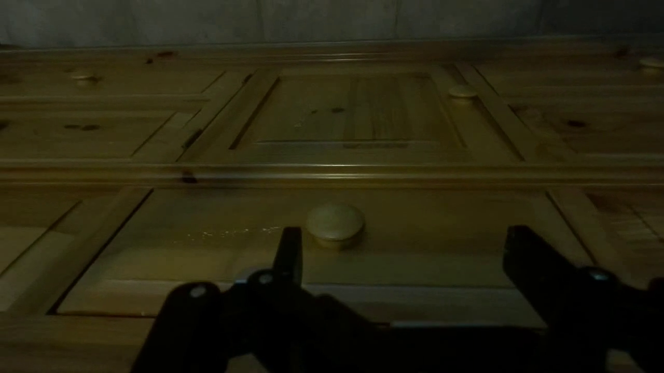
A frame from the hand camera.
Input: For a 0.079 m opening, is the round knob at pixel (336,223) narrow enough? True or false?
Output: True
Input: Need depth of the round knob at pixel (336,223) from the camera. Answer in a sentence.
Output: The round knob at pixel (336,223) appears at a camera distance of 0.293 m.
